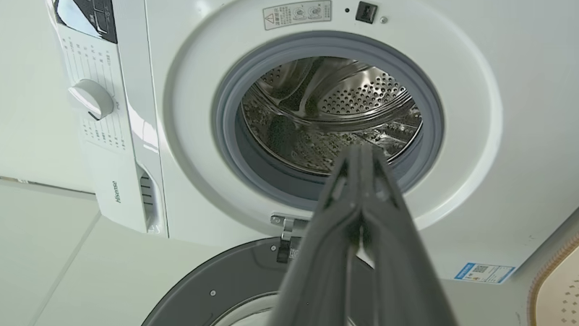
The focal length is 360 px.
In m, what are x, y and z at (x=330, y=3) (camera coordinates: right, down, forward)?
(0.045, -0.182, 0.396)

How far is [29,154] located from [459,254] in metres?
1.60

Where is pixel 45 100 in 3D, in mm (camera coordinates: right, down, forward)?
(-826, -216, 1354)

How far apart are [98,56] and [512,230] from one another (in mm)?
706

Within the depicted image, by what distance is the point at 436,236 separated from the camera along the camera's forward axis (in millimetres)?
640

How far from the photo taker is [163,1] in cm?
40.9

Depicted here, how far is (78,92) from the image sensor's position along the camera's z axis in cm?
51.2

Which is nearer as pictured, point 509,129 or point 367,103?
point 509,129

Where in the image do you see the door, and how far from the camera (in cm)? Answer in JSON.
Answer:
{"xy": [213, 313], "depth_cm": 59.9}

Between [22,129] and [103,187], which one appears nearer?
[103,187]

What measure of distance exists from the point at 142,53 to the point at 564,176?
0.63 meters

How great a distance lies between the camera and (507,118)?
446 millimetres

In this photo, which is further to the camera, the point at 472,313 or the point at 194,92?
the point at 472,313

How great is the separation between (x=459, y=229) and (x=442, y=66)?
33.2cm

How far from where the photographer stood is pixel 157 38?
0.44 metres

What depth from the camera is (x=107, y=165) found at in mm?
628

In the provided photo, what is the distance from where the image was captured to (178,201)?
659 millimetres

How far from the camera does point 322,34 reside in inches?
16.84
